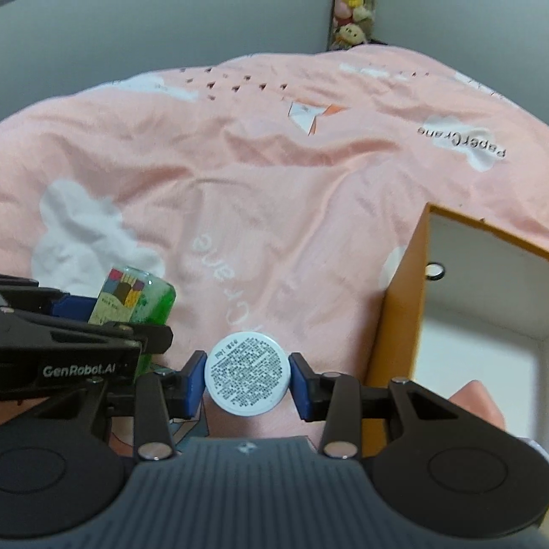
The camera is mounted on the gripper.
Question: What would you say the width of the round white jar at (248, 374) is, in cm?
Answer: 3.4 cm

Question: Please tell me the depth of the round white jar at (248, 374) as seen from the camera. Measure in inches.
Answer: 4.8 in

